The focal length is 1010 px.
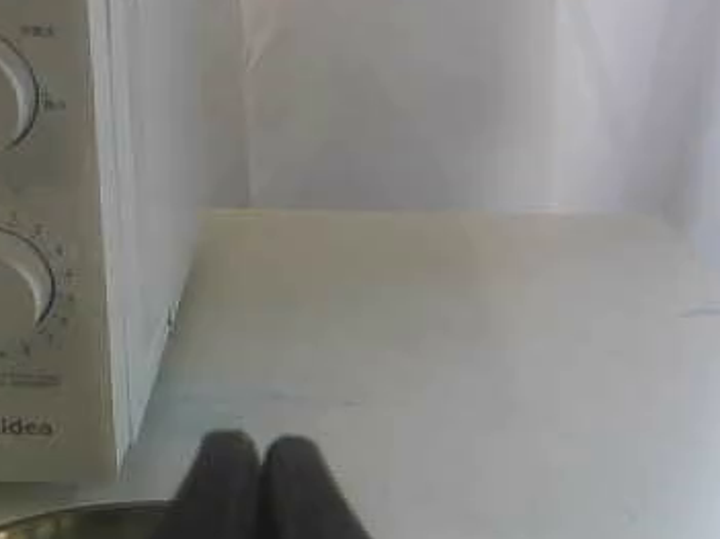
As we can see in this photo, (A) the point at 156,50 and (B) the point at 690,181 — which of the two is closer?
(A) the point at 156,50

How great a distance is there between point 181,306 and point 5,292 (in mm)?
222

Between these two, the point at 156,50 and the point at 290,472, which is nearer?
the point at 290,472

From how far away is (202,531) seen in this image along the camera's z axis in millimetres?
91

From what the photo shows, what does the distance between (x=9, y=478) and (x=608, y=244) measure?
1.333 feet

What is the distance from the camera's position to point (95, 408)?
38.7cm

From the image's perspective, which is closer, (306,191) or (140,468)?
(140,468)

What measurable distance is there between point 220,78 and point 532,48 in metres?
0.206

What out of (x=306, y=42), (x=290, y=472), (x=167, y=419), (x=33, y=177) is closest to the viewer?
(x=290, y=472)

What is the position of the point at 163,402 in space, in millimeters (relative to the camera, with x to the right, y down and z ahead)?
(-94, 64, 479)

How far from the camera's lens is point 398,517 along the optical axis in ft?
1.333

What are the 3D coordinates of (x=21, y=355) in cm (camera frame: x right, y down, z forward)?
(-12.7, 3.3, 37.2)

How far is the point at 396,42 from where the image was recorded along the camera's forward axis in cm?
67.1

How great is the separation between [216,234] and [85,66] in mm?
353

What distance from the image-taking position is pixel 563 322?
55.8 cm

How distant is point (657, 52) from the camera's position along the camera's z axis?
67.8 cm

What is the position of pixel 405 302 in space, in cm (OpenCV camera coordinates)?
(2.5, 1.9, 58.1)

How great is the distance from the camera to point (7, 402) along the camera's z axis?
0.382m

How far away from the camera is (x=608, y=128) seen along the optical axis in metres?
0.702

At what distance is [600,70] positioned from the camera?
68.4 centimetres

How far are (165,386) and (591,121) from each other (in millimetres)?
361

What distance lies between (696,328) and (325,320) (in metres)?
0.194

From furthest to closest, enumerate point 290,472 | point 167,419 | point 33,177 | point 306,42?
point 306,42 → point 167,419 → point 33,177 → point 290,472
